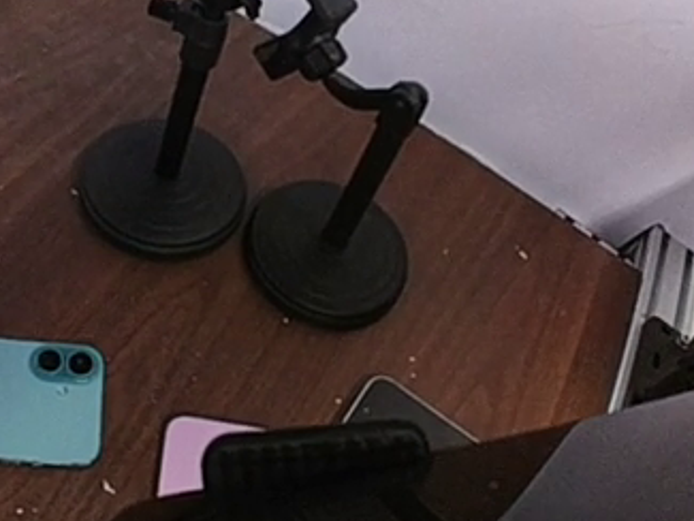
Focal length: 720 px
Question: what depth is point <611, 353> at
A. 53 centimetres B. 29 centimetres
Answer: A

Question: what depth is point <385, 3> at
A. 99 centimetres B. 159 centimetres C. 62 centimetres
Answer: C

Question: what depth is point <408, 306> at
A. 77 centimetres B. 49 centimetres C. 121 centimetres
Answer: B

Question: what depth is point <421, 242> at
A. 104 centimetres B. 52 centimetres C. 26 centimetres
Answer: B

Question: what depth is point <338, 470> at
A. 10 centimetres B. 4 centimetres
Answer: A

Question: what depth is point <20, 355> at
A. 21 centimetres B. 63 centimetres C. 37 centimetres D. 12 centimetres
Answer: C

Question: What's the camera's distance to point <336, 329>?
A. 45 centimetres B. 78 centimetres
Answer: A

